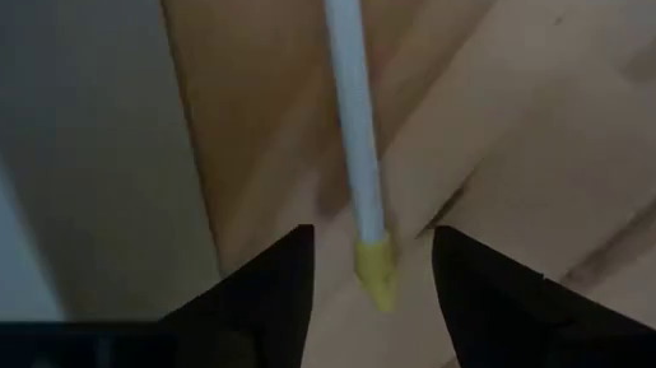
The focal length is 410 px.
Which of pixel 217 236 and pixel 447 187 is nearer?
pixel 447 187

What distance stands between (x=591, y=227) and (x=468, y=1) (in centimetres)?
6.4

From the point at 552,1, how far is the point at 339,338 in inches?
4.41

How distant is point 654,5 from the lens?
0.260 feet

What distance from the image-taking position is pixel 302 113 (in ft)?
0.34

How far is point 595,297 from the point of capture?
11.1 cm

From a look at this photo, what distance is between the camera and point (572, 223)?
0.10m

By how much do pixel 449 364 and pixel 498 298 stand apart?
0.07m

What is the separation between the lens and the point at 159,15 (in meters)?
0.10

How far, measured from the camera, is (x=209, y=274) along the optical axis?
0.12 meters

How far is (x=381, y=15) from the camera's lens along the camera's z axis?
0.09 meters

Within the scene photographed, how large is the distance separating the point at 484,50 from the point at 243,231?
0.08 m

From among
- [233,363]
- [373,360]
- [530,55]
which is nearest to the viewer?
[233,363]

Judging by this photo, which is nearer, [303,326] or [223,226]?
[303,326]

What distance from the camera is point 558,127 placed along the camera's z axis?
93 mm

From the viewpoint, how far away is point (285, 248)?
0.09m

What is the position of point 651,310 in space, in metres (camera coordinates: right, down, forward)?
(0.089, 0.035, 0.109)

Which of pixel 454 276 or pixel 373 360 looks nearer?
pixel 454 276

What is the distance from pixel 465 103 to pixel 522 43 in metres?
0.02

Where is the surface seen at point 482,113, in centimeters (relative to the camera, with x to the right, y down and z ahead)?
(3.6, -1.7, 9.6)

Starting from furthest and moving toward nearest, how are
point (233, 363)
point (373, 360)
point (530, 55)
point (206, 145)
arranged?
point (373, 360) > point (206, 145) > point (530, 55) > point (233, 363)

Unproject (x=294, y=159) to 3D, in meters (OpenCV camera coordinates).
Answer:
(-0.009, -0.006, 0.111)
